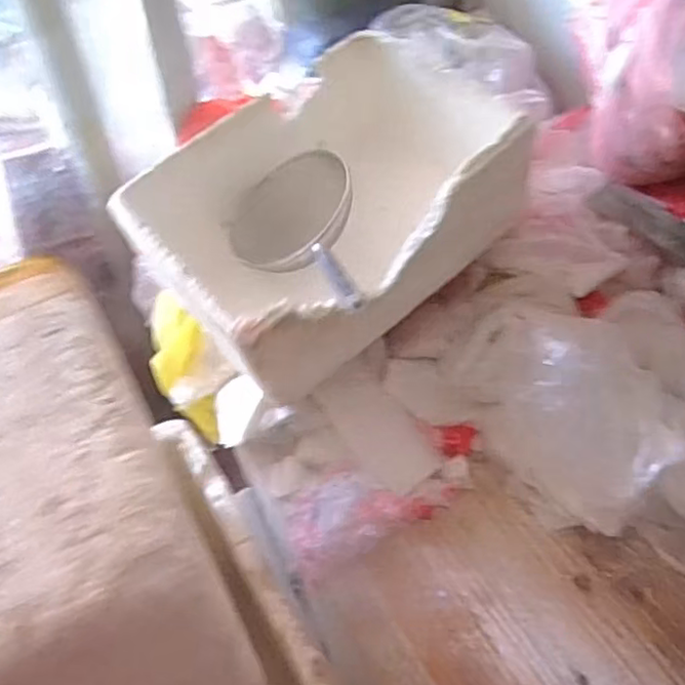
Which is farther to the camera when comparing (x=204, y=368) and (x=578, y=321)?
(x=204, y=368)

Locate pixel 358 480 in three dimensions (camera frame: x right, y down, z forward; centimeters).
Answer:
(2.2, 18.9, 92.1)

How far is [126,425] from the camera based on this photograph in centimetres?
41.3

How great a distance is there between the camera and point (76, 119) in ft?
3.866

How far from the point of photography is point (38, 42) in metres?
1.082

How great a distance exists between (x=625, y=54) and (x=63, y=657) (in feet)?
3.487

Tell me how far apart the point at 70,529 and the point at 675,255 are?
91.1 cm

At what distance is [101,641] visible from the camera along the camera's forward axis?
1.182ft

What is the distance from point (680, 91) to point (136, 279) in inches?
36.44

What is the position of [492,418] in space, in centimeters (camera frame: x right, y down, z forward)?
(21.7, 11.1, 97.1)

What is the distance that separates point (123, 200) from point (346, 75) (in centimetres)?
39.9

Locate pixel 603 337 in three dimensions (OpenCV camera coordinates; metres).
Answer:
(0.351, -0.006, 0.903)

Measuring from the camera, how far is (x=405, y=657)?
2.644ft

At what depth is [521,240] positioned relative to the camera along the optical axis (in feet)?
3.203

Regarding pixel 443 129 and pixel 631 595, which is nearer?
pixel 631 595

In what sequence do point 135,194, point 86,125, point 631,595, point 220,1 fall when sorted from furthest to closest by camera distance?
point 220,1, point 86,125, point 135,194, point 631,595

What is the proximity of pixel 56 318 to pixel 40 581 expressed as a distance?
18.9 centimetres

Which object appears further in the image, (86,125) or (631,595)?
(86,125)

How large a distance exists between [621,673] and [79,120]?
117.2cm

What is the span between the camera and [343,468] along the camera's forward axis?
0.940m

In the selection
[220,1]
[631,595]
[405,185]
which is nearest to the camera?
[631,595]

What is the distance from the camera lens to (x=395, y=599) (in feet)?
2.783

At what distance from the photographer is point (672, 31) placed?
880mm
